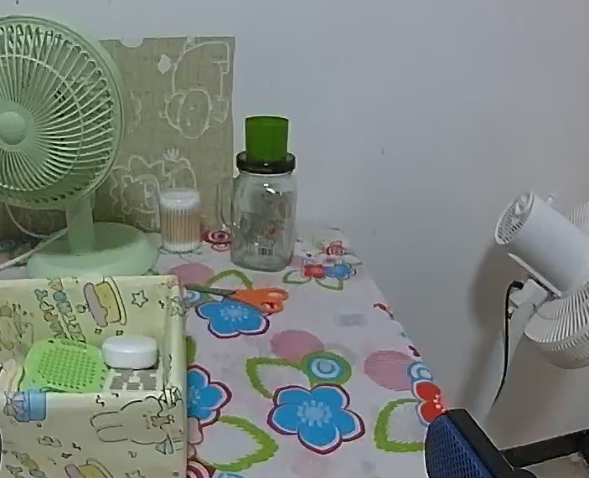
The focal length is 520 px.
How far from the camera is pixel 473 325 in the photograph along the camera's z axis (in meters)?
0.96

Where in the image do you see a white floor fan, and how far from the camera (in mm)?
(584, 270), 701 mm

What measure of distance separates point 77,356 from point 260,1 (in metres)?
0.52

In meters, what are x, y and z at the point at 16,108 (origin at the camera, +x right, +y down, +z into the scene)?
(-0.267, -0.133, 0.442)

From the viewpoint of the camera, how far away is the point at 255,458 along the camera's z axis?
0.37 metres

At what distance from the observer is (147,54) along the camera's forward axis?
2.152 feet

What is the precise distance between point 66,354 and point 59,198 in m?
0.20

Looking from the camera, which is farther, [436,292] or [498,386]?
[498,386]

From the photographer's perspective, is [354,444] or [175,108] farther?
[175,108]

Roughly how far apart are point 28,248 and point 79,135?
0.29m

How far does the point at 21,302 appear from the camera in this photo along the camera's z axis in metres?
0.40

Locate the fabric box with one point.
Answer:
[64,388]

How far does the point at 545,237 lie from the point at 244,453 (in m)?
0.54

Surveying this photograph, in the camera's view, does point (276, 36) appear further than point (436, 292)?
No

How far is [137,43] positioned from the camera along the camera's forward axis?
647mm

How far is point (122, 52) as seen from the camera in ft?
2.12

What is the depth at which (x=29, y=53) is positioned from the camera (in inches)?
16.91

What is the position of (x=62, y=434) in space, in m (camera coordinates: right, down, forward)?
(-0.143, 0.123, 0.283)

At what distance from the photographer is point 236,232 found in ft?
2.15
